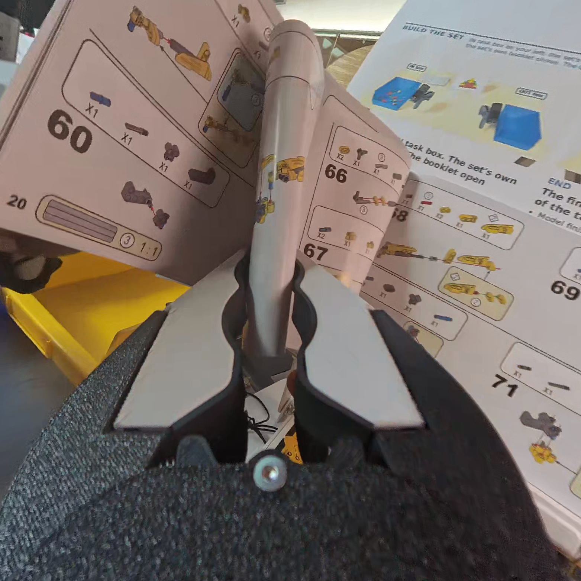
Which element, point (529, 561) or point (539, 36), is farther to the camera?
point (539, 36)

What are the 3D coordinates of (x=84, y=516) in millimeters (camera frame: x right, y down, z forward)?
(-32, 35, 46)

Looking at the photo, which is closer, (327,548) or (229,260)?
(327,548)

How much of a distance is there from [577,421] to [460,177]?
144mm

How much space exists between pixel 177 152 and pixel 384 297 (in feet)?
0.470

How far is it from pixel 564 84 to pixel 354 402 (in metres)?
0.245

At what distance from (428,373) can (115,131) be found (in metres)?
0.124

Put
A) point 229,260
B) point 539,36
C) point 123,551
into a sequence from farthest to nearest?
point 539,36 → point 229,260 → point 123,551

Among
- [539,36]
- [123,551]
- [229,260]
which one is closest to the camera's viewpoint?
[123,551]

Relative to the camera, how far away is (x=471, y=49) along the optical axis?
214mm

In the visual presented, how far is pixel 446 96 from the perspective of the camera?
210 mm

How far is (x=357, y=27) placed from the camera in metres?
3.775

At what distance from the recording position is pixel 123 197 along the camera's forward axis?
0.110 meters

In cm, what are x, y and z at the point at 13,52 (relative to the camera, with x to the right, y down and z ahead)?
(-16.9, -14.5, 16.6)

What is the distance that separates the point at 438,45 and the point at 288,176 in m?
0.209

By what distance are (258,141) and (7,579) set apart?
154mm

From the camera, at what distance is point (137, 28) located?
9.3cm

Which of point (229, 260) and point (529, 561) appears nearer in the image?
point (529, 561)

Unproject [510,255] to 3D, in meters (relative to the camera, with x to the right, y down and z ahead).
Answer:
(0.123, -0.020, 0.176)

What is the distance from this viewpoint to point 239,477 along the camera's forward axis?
5.2 centimetres

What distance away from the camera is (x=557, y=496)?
145 mm

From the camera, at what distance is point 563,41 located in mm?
196

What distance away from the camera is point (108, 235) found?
111 millimetres
